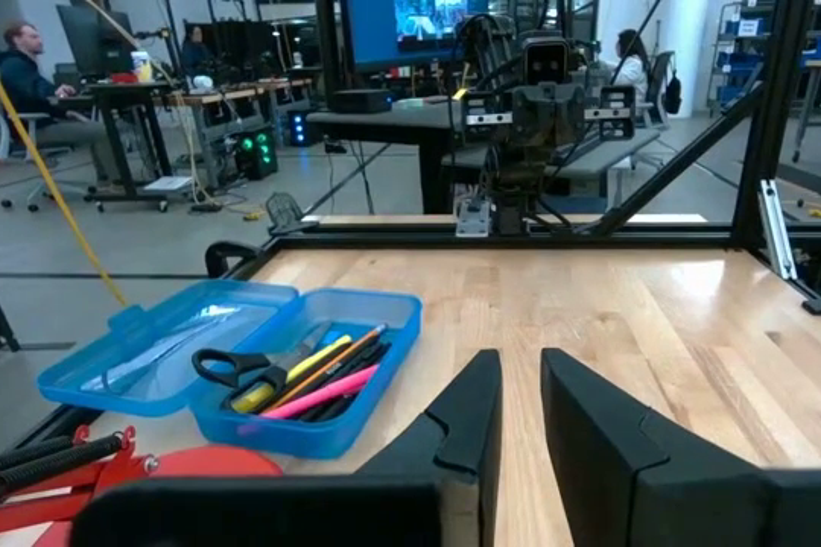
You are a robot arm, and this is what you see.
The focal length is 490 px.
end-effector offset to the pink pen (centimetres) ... 14.9 left, 19.1 down and 26.8 forward
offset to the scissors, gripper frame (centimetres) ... 18.7 left, 18.8 down and 32.2 forward
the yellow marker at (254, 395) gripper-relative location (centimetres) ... 19.6 left, 18.3 down and 26.4 forward
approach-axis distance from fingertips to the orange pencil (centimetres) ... 35.5
